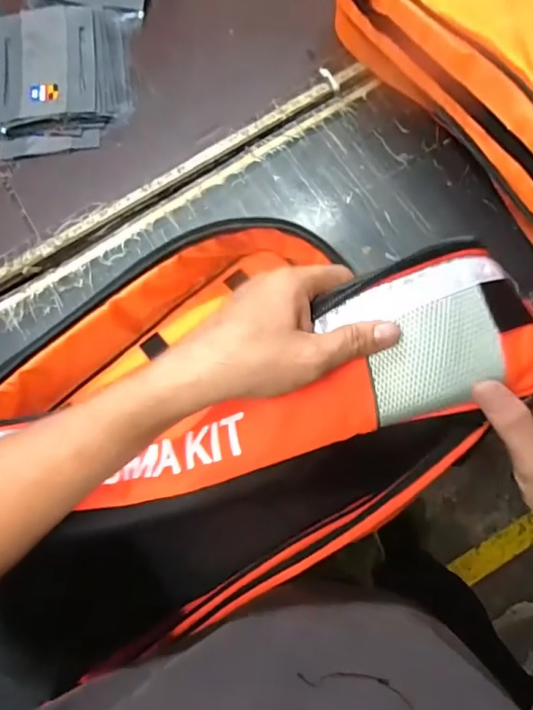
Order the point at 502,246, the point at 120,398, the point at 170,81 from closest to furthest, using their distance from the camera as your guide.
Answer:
the point at 120,398 < the point at 502,246 < the point at 170,81

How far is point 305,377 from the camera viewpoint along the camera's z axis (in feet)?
0.967

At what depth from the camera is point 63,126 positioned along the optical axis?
85.3 cm

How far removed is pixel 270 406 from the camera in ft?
1.077

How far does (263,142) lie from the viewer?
0.861 m

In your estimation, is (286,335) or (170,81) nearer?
(286,335)

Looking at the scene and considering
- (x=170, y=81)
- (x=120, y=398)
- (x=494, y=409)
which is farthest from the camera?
(x=170, y=81)

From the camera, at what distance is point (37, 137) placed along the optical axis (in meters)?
0.857

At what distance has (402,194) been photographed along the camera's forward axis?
0.822m

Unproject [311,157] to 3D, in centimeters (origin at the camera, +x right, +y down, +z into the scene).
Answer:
(7.9, -34.0, 85.4)

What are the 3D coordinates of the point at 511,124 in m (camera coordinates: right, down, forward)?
(0.308, -0.288, 0.618)

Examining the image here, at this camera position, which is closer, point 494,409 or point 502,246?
point 494,409

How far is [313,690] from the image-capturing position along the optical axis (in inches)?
10.49

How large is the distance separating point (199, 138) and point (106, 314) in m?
0.368

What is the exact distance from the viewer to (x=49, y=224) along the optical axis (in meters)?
0.830

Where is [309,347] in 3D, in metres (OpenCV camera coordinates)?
(0.026, -0.004, 0.294)

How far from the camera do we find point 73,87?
2.825ft

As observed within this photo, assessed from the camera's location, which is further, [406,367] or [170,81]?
[170,81]

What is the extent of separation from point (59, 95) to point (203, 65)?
255 millimetres

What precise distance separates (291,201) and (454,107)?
0.278 m

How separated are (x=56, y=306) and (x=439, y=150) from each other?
2.273 feet

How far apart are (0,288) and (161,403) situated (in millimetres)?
662

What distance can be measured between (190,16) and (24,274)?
55.2 centimetres
